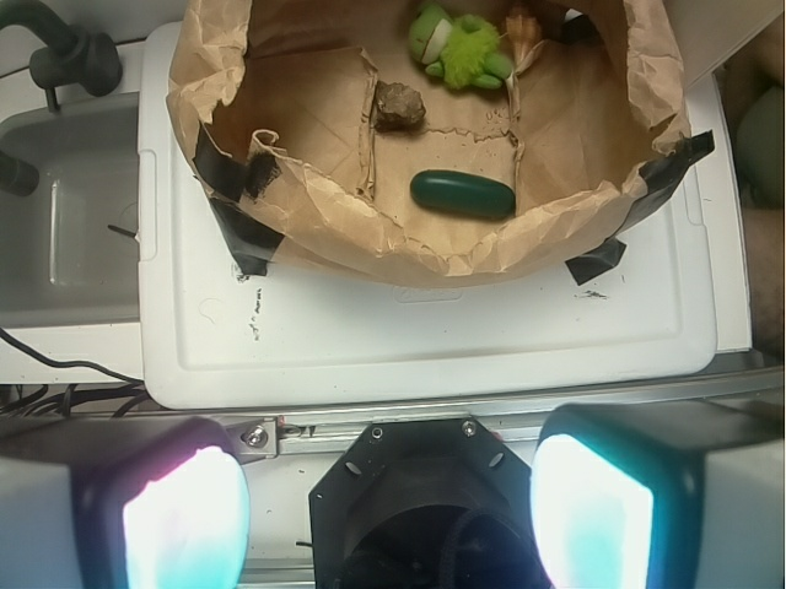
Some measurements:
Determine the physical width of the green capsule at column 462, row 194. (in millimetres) 30 millimetres
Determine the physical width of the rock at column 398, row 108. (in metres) 0.035 metres
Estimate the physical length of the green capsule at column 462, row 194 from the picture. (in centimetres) 7.3 centimetres
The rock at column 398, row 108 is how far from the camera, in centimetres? 28.1 centimetres
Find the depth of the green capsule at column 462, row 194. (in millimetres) 273 millimetres
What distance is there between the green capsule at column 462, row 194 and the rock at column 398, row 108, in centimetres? 7.7 centimetres
